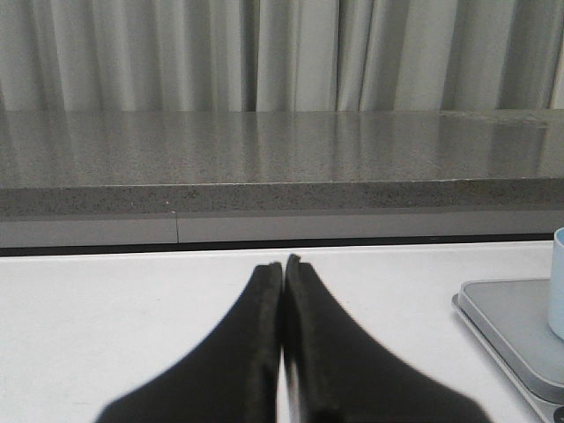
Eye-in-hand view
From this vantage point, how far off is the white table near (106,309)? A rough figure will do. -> 46 cm
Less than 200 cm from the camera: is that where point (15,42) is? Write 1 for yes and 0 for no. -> 1
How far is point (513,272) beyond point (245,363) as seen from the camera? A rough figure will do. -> 47 cm
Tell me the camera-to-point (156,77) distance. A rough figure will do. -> 113 cm
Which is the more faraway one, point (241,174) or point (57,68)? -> point (57,68)
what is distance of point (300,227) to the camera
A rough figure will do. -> 59 cm
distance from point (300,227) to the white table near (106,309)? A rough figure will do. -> 26 cm
